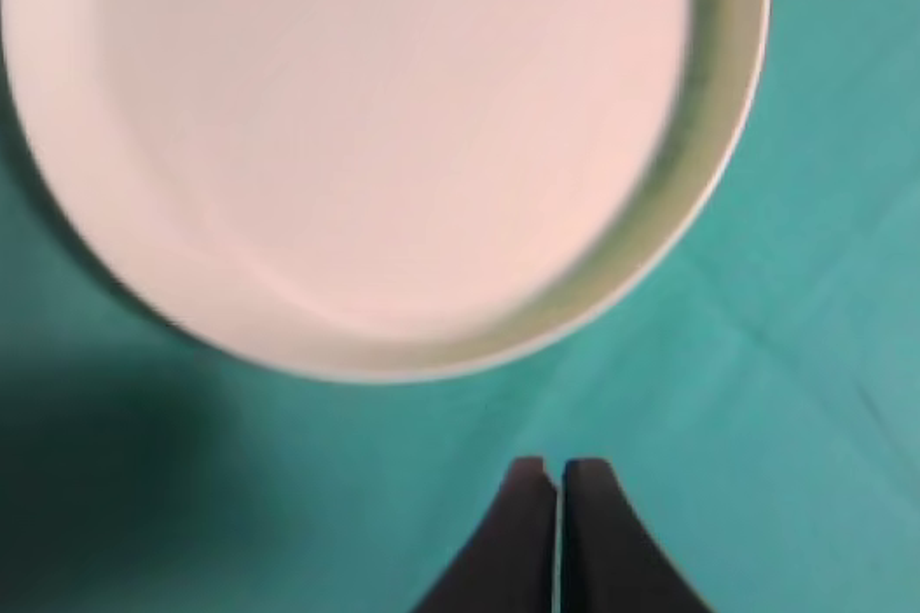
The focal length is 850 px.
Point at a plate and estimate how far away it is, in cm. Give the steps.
Pixel: (374, 105)
Edges: (23, 128), (741, 128)
Span in pixels = 741 - 23 = 718 px
Actual span ≈ 18.2 cm
Depth = focal length * actual span / span in pixels = 850 * 18.2 / 718 = 21.5 cm
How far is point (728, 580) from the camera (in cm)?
23.8
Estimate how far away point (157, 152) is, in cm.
22.5
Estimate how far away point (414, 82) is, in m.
0.233
